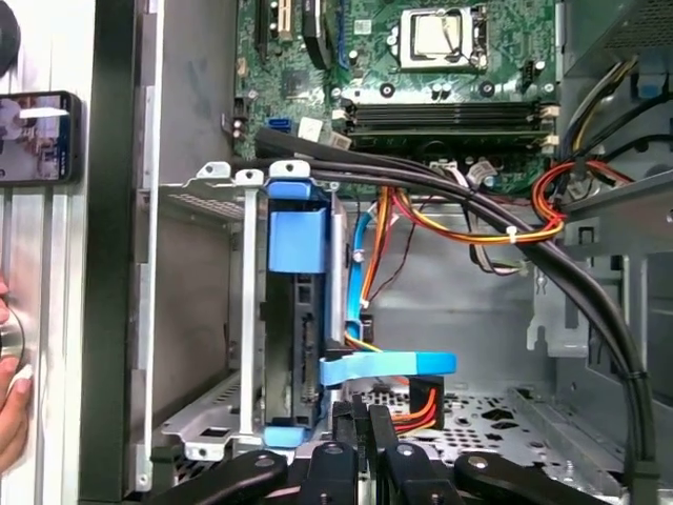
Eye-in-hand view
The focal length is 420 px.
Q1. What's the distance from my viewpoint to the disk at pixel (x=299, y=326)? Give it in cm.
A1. around 18.1 centimeters

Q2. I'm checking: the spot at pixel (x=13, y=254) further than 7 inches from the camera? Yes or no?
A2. yes

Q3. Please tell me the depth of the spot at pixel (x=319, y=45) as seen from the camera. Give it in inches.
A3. around 10.3 inches

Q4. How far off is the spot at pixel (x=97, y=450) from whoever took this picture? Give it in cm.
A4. around 16.7 centimeters

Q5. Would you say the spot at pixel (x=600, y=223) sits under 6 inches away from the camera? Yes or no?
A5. no

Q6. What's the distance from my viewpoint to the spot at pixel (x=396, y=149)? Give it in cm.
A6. around 30.7 centimeters

